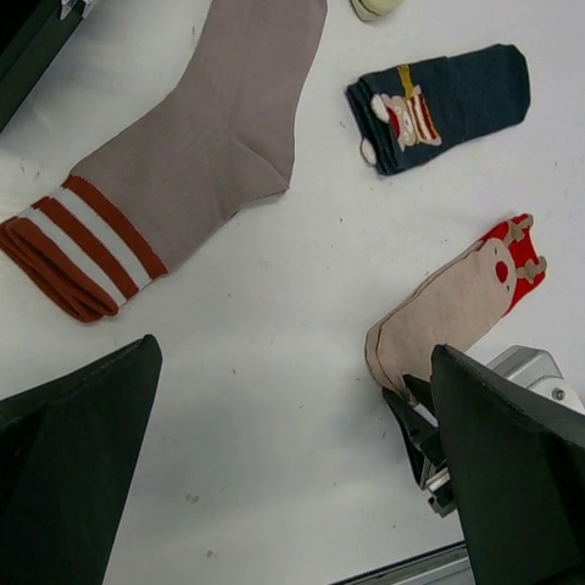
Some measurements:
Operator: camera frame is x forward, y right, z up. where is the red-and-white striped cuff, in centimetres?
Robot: [25.9, -13.1, 3.0]
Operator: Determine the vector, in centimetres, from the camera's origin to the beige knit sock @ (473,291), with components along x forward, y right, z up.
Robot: [44.6, 15.0, 0.3]
